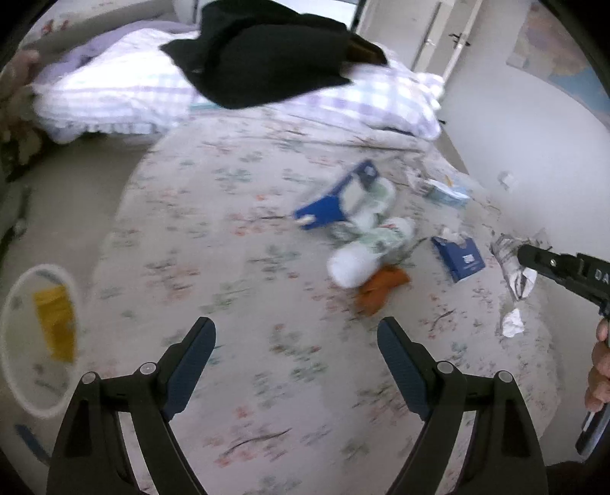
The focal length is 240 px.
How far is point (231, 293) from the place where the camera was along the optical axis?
0.186m

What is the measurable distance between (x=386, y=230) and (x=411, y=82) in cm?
27.3

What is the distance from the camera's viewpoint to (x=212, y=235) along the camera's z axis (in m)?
0.211

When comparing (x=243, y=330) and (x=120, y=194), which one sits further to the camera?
(x=120, y=194)

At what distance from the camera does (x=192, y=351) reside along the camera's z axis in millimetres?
82

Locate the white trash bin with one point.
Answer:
[23,385]

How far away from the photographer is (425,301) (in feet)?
0.723

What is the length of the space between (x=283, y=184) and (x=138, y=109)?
16.94 inches

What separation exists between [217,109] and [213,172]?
161mm

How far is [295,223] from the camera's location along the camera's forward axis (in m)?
0.237

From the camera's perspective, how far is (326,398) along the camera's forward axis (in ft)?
0.510

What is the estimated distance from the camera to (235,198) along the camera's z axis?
0.240 meters

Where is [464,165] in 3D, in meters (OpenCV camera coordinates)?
(1.156, -0.639, 1.235)

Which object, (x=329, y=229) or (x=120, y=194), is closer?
(x=329, y=229)

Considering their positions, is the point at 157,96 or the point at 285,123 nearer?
the point at 285,123

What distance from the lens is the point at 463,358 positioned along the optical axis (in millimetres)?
192

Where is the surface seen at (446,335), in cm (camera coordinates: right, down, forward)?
(15.7, 8.3, 20.4)

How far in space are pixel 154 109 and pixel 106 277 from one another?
40.4cm
